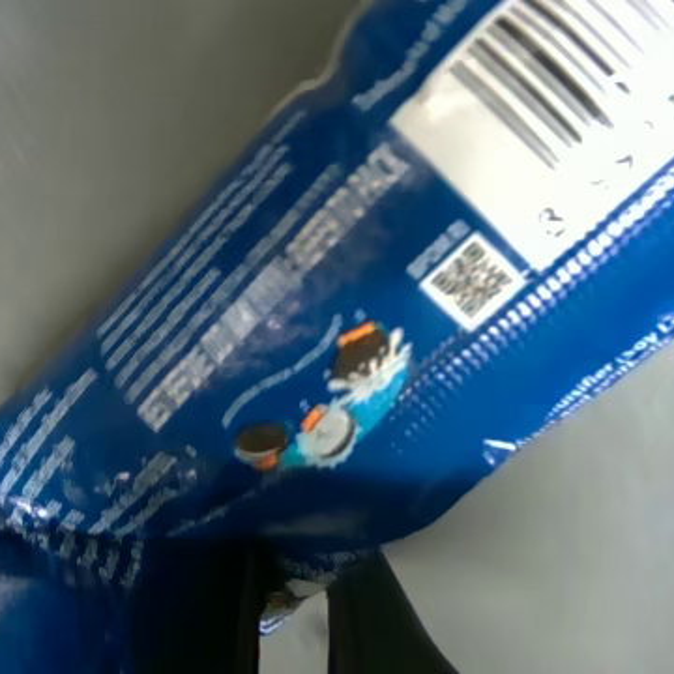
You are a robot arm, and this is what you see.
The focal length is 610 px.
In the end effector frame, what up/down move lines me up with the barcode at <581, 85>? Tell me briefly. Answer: 6.8 centimetres up in the wrist view.
